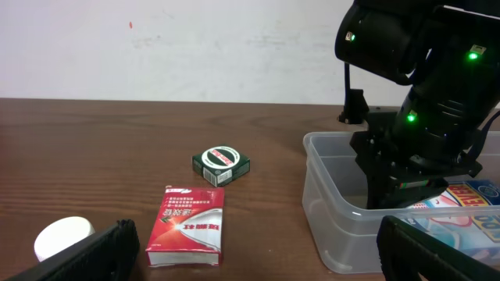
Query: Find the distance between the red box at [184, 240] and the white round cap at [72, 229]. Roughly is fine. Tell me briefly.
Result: Approximately 4 inches.
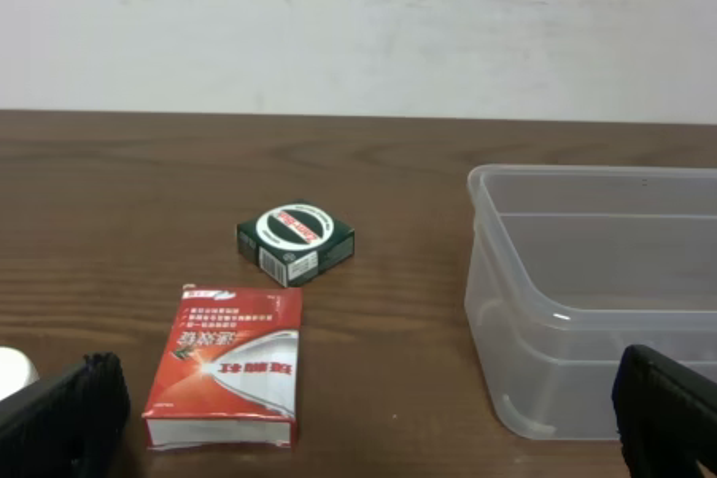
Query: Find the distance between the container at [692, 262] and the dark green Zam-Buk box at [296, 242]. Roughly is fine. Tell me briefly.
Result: Approximately 11 inches.
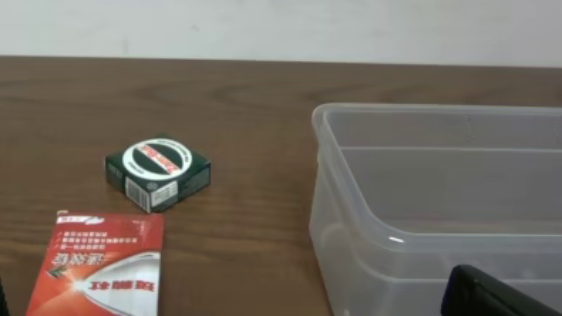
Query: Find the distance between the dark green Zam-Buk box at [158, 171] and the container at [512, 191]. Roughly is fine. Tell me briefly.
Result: Approximately 11 inches.
